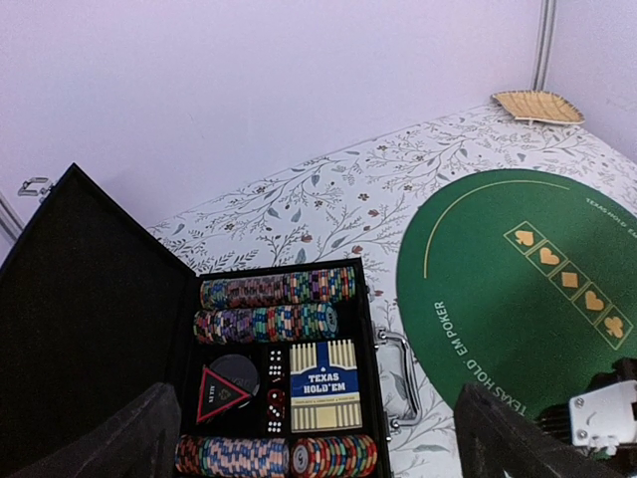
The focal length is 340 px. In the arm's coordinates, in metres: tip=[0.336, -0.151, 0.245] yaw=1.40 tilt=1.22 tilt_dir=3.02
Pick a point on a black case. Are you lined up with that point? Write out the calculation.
Black case: pixel (98, 301)
Spot straight below the gripper: (343, 466)
Gap right in the image ≈ -0.220 m
Gap up in the image ≈ 0.115 m
Image right, in the arm's axes = (cos(yaw), sin(yaw)) = (cos(1.40), sin(1.40)) = (0.170, 0.985)
Image up, in the arm's axes = (-sin(yaw), cos(yaw)) = (-0.985, 0.170)
Move = gap right × image right + gap up × image up = -0.220 × (0.170, 0.985) + 0.115 × (-0.985, 0.170) = (-0.151, -0.197) m
New position = tip + move = (0.336, -0.151) + (-0.151, -0.197) = (0.185, -0.348) m
Length of the move = √((-0.151)² + (-0.197)²) = 0.248 m
Lined up (within 0.02 m)? 0.248 ≥ 0.02, so no
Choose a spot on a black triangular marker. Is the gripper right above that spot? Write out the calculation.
Black triangular marker: pixel (220, 395)
Spot straight below the gripper: (343, 466)
Gap right in the image ≈ -0.122 m
Gap up in the image ≈ 0.069 m
Image right, in the arm's axes = (cos(yaw), sin(yaw)) = (cos(1.40), sin(1.40)) = (0.170, 0.985)
Image up, in the arm's axes = (-sin(yaw), cos(yaw)) = (-0.985, 0.170)
Move = gap right × image right + gap up × image up = -0.122 × (0.170, 0.985) + 0.069 × (-0.985, 0.170) = (-0.089, -0.108) m
New position = tip + move = (0.336, -0.151) + (-0.089, -0.108) = (0.247, -0.259) m
Length of the move = √((-0.089)² + (-0.108)²) = 0.140 m
Lined up (within 0.02 m)? 0.140 ≥ 0.02, so no
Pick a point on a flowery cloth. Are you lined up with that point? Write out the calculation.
Flowery cloth: pixel (345, 203)
Spot straight below the gripper: (343, 466)
Gap right in the image ≈ 0.017 m
Gap up in the image ≈ 0.366 m
Image right, in the arm's axes = (cos(yaw), sin(yaw)) = (cos(1.40), sin(1.40)) = (0.170, 0.985)
Image up, in the arm's axes = (-sin(yaw), cos(yaw)) = (-0.985, 0.170)
Move = gap right × image right + gap up × image up = 0.017 × (0.170, 0.985) + 0.366 × (-0.985, 0.170) = (-0.358, 0.079) m
New position = tip + move = (0.336, -0.151) + (-0.358, 0.079) = (-0.022, -0.072) m
Length of the move = √((-0.358)² + 0.079²) = 0.367 m
Lined up (within 0.02 m)? 0.367 ≥ 0.02, so no
